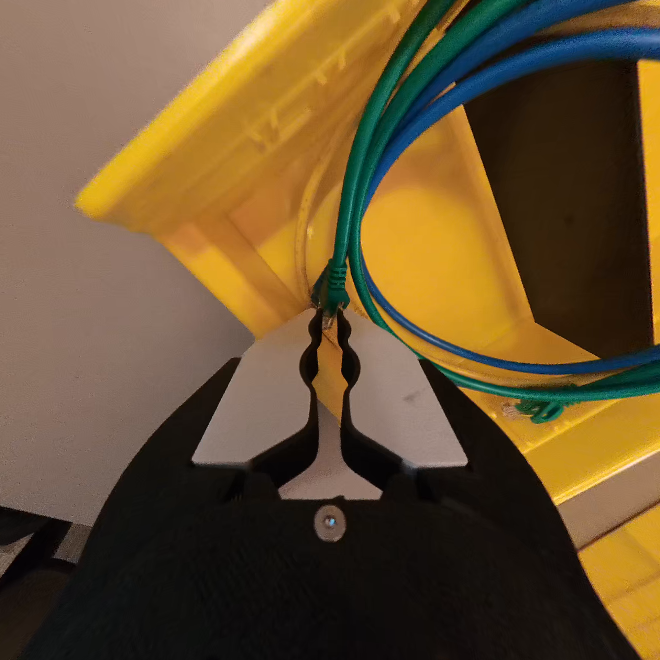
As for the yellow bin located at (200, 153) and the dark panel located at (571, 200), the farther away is the dark panel.
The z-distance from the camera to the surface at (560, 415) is one hundred fifty-nine millimetres.
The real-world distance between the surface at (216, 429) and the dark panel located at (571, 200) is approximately one hundred sixty-eight millimetres.
